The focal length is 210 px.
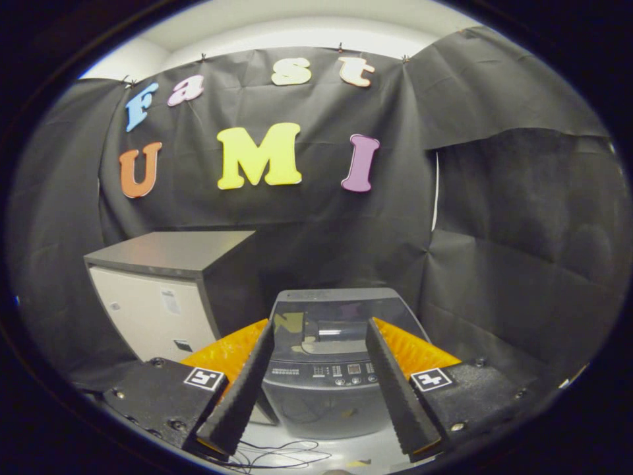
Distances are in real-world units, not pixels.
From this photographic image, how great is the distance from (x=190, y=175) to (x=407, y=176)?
94.9cm

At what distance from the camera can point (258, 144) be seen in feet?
2.479

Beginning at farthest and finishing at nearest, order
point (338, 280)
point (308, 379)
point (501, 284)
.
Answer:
point (338, 280) → point (501, 284) → point (308, 379)

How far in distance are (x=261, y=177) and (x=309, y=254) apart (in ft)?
1.401

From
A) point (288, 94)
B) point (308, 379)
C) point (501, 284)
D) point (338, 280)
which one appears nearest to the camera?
point (308, 379)

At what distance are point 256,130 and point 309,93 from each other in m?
0.303

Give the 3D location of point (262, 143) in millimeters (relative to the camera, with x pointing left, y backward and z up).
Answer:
(218, -755, 431)

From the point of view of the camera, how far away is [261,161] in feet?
2.554

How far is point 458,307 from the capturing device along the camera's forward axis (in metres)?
0.678

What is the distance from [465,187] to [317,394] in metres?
0.909

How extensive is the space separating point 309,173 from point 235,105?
19.82 inches

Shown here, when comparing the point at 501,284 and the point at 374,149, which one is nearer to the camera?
the point at 501,284

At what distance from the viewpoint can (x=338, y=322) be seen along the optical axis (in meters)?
0.510

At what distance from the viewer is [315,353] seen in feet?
1.318

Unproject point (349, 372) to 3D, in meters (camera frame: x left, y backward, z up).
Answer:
(-0.063, -0.334, -0.306)

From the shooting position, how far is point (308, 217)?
0.879 m

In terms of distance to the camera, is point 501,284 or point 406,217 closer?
point 501,284

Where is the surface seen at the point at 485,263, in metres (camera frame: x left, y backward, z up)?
(-0.622, -0.592, -0.108)

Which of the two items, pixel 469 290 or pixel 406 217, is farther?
pixel 406 217

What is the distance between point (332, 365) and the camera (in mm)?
359

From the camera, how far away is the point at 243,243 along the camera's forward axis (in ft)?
1.458

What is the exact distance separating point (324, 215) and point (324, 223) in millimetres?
42

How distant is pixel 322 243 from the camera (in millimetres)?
919
